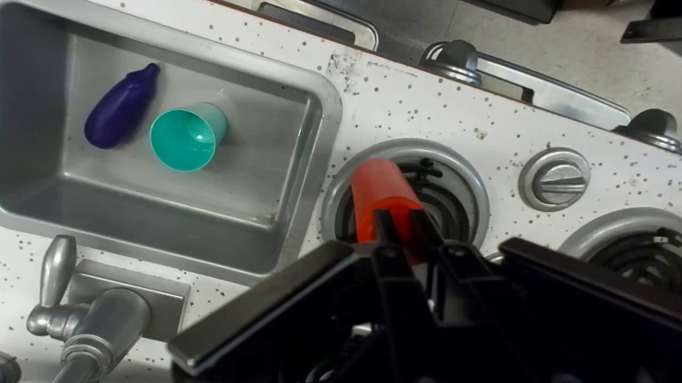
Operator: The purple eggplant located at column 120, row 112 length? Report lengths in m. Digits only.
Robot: 0.088
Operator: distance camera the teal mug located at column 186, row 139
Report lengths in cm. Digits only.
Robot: 32.7
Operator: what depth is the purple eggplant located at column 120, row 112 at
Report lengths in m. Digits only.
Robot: 0.335
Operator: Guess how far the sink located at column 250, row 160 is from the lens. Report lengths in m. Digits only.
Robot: 0.366
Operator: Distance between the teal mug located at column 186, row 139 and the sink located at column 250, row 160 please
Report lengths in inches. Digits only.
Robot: 2.4
